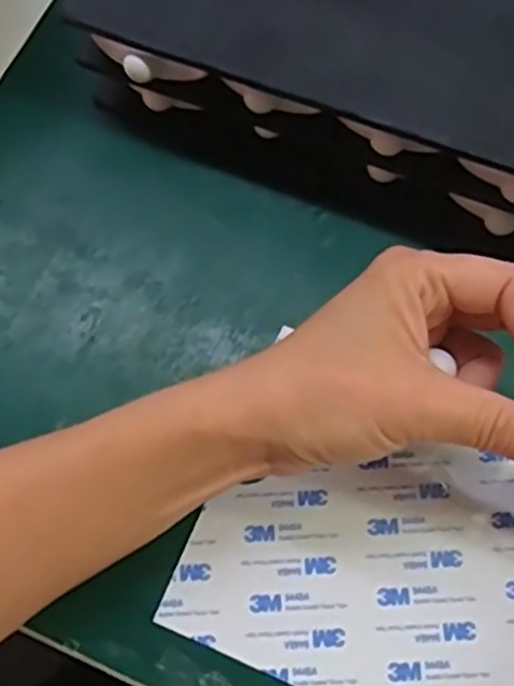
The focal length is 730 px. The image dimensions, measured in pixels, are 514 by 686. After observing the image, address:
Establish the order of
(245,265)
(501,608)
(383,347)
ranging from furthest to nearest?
(245,265) > (501,608) > (383,347)

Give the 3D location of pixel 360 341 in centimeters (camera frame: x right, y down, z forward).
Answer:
(3.5, -0.1, 24.7)

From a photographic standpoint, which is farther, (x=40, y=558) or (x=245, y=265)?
(x=245, y=265)

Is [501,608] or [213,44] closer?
[501,608]

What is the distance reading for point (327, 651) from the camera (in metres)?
0.289

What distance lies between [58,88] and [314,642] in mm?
308

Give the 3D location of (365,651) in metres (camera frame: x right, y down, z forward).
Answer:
(0.042, 0.120, 0.287)

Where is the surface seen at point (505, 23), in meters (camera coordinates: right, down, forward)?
(0.109, -0.141, 0.319)

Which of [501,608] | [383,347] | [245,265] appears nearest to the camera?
[383,347]

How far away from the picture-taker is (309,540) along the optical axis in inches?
12.00

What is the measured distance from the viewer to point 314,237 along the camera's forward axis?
1.174 feet

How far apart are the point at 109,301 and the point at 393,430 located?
167 millimetres

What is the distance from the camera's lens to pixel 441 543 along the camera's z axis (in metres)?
0.300

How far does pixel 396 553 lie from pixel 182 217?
189 millimetres

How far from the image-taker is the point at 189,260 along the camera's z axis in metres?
0.357

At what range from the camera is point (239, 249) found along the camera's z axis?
1.176 feet

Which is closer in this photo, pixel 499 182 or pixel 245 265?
pixel 499 182

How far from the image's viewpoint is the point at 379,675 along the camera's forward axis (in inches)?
11.14

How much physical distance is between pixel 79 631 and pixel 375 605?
0.119 meters

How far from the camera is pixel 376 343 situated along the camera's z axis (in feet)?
0.808

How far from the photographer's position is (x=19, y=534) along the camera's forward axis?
0.259m

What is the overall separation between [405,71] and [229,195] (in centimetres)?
10.7

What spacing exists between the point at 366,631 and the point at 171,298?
0.556ft
